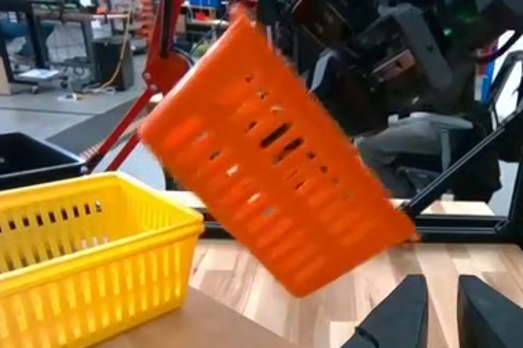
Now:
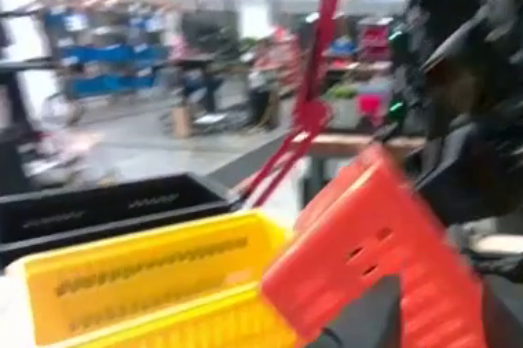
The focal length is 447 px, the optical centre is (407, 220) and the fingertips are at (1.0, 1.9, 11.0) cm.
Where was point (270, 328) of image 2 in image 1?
[145, 284]
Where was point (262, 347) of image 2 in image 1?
[132, 305]
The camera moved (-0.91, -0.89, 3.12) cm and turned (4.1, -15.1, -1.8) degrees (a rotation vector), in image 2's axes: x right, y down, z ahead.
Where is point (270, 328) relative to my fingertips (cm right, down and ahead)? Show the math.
Match in image 1: (145, 284)
Lens distortion: small
Without the rotation = (145, 284) rotated by (-4.1, 15.1, 1.8) degrees = (281, 303)
Disparity in y = 303 − 328 = -25 px
Pixels from centre = 303 − 220 = 83 px
Depth = (focal length × move down − pixels from centre × move ahead) / disparity = (447 × (-0.89) − 83 × 3.12) / (-25) = (-397.83 − 258.96) / (-25) = -656.79 / (-25) = 26.3 cm
Right of the camera = (x − centre x) × depth / focal length = (270 − 407) × 26.3 / 447 = -8.1 cm
Down from the camera = (y − centre y) × depth / focal length = (328 − 220) × 26.3 / 447 = 6.4 cm
Offset = (right, down, depth) − fingertips = (-8.1, 6.4, 26.3) − (1.0, 1.9, 11.0) = (-9.1, 4.5, 15.3) cm
Between the fingers? no
